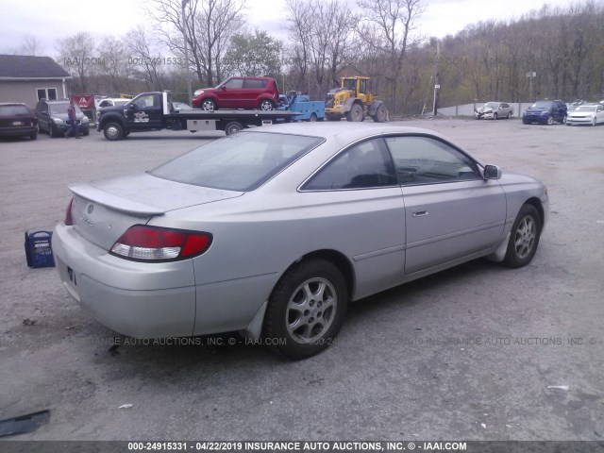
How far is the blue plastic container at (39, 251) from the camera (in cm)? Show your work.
Edges: (39, 230), (39, 268)
Real span: about 38.5 cm
Span in the image = 268 - 230 = 38 px
Focal length: about 520 px
Depth = focal length * real span / span in the image = 520 * 38.5 / 38 = 526.8 cm
